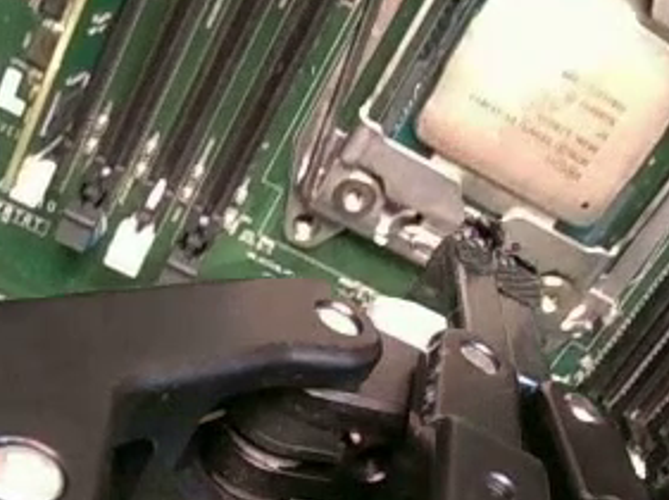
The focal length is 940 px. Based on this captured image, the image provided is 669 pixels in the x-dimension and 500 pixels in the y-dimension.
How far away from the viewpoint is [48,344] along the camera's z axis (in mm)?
86

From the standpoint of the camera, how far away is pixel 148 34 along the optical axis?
0.179 m

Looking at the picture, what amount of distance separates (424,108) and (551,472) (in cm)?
8.6

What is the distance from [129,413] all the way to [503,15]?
11.3cm

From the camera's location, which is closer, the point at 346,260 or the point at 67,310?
the point at 67,310

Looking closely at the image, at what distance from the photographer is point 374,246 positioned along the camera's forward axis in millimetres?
197

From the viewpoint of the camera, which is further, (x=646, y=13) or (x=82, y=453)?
(x=646, y=13)

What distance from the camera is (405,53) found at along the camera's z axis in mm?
179

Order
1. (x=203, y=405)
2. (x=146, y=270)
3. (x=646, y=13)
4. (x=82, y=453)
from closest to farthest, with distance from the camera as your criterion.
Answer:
(x=82, y=453) < (x=203, y=405) < (x=646, y=13) < (x=146, y=270)

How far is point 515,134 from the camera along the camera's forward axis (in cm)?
17.8

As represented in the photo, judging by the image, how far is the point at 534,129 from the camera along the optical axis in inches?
7.01

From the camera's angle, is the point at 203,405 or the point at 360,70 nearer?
the point at 203,405

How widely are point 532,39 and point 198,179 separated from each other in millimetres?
69

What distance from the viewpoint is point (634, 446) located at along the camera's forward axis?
7.86 inches

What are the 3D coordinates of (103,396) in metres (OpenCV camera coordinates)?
(-0.020, 0.013, 0.082)

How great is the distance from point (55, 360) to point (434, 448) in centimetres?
3.8

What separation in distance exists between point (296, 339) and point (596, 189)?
9.6cm

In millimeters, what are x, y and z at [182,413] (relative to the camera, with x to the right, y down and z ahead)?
(-15, 16, 95)

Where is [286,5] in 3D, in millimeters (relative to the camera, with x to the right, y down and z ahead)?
(-8, -44, 177)

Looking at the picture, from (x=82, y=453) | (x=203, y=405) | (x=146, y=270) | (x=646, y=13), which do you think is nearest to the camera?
(x=82, y=453)

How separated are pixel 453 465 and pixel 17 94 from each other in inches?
5.12

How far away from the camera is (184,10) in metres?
0.177

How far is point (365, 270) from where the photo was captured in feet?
0.656
